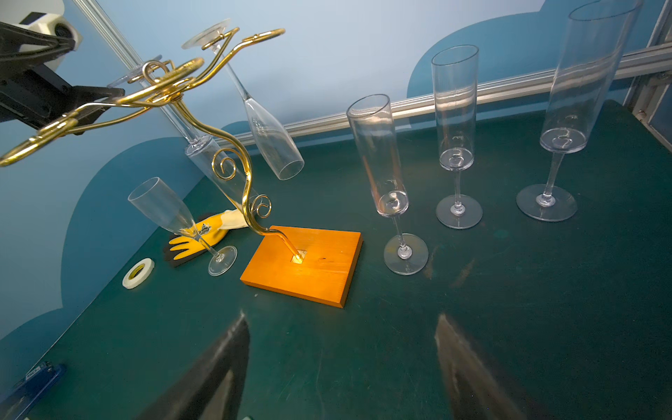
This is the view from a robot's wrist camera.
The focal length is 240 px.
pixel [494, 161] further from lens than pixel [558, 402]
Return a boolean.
True
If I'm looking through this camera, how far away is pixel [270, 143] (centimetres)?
36.8 centimetres.
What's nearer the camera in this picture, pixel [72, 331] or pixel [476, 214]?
Pixel [476, 214].
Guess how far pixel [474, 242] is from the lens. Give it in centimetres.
36.1 centimetres.
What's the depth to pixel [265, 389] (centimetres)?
32.1 centimetres.
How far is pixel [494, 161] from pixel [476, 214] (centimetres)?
13.2 centimetres.
